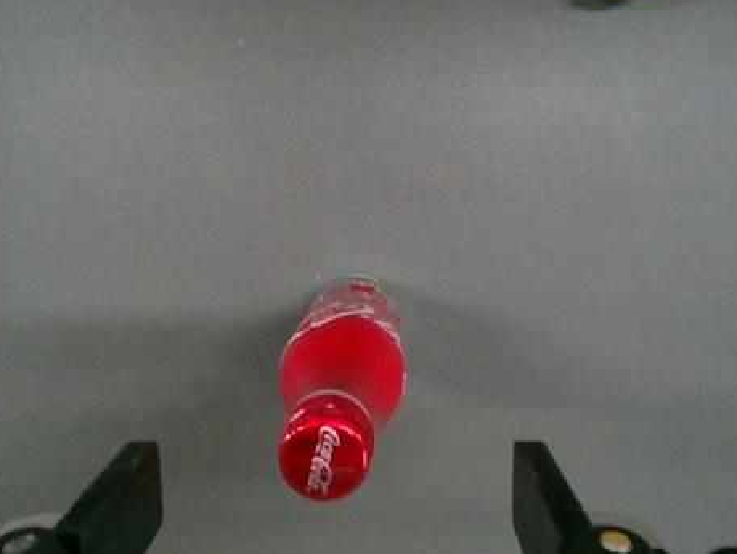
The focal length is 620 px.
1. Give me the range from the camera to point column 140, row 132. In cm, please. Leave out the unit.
34.9
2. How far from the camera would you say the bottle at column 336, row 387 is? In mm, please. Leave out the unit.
198
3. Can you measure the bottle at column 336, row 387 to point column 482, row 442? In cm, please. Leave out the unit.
20.2
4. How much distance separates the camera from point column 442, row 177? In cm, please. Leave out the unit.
35.0
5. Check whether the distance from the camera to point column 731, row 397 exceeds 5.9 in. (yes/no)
Yes
